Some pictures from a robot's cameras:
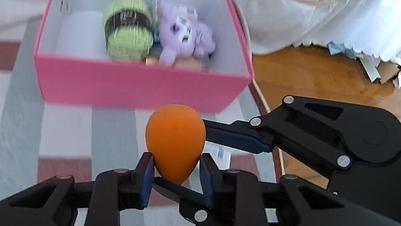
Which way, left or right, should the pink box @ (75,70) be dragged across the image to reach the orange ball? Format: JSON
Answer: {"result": "right"}
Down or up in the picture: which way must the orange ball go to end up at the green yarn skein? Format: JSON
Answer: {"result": "up"}
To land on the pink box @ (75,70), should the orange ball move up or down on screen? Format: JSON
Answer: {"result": "up"}
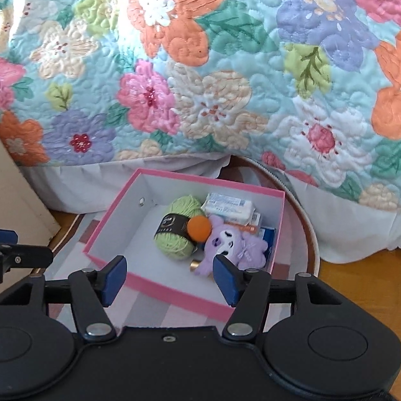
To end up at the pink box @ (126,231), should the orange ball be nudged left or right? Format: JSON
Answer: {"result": "left"}
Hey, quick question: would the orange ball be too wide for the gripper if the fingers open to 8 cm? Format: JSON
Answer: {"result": false}
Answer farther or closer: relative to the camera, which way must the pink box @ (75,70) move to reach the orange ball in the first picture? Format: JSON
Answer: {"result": "closer"}
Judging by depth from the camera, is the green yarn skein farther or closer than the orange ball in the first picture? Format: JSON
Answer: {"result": "farther"}
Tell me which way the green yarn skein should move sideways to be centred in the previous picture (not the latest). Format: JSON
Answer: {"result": "right"}
